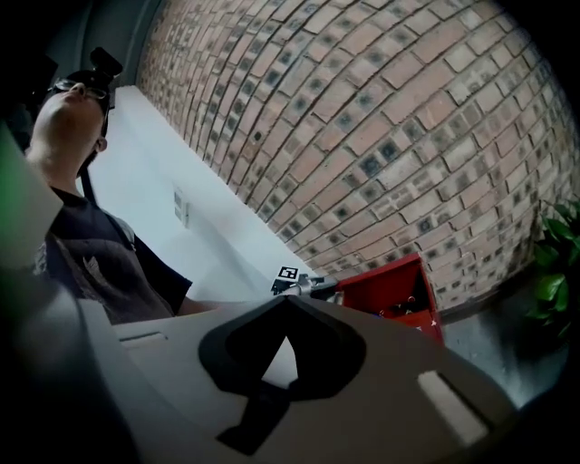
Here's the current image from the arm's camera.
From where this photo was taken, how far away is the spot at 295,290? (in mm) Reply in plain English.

The spot at 295,290 is at a depth of 345 mm.

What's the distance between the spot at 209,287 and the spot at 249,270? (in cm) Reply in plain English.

The segment joining the spot at 209,287 and the spot at 249,270 has a length of 19.5 cm.

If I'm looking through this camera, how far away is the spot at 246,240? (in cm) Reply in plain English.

The spot at 246,240 appears at a camera distance of 54.5 cm.

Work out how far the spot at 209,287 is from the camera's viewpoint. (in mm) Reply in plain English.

The spot at 209,287 lies at roughly 513 mm from the camera.

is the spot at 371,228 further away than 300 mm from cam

yes

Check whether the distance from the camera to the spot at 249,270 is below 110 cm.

yes

